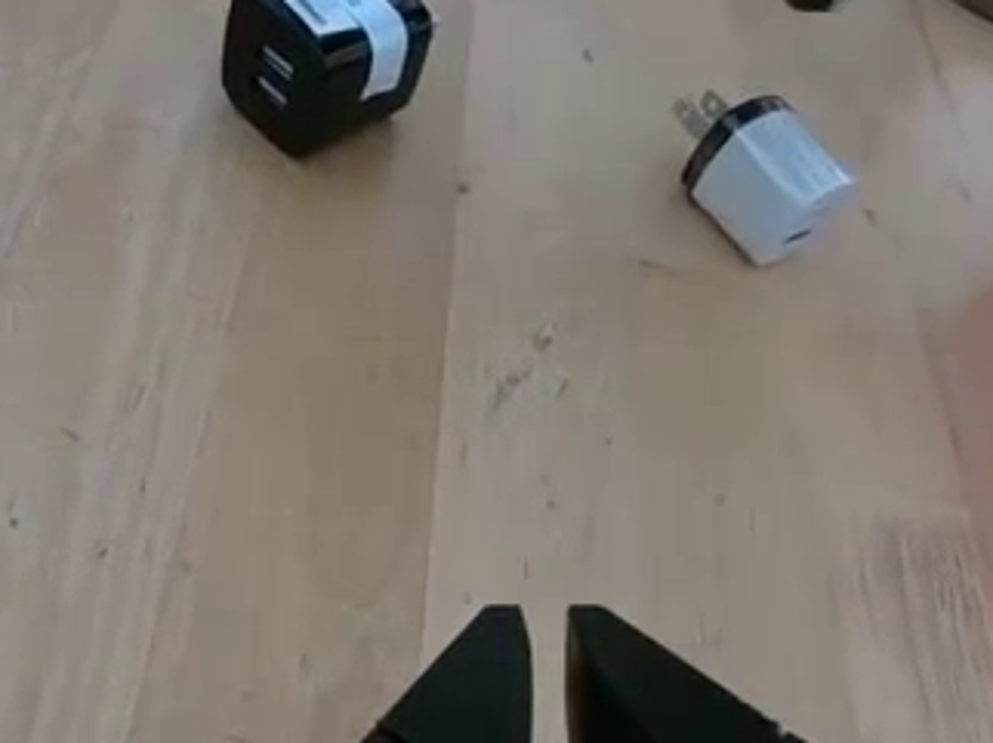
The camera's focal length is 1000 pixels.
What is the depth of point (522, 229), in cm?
25.5
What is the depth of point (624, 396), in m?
0.23
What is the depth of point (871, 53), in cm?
36.8
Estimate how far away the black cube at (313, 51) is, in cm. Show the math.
Physical size ≈ 5.0 cm
Endpoints: (230, 94), (417, 0)
Apparent size = √((417 − 230)² + (94 − 0)²) = 209 px
Depth = focal length × physical size / apparent size = 1000 × 5.0 / 209 = 23.9 cm
